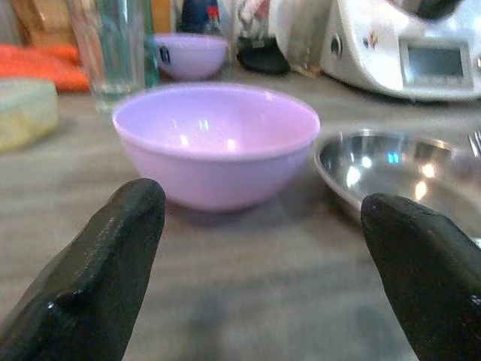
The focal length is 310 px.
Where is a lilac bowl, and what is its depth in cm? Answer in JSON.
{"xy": [216, 140], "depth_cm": 26.6}
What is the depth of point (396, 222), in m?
0.082
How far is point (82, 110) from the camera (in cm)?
34.7
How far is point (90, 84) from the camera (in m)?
0.351
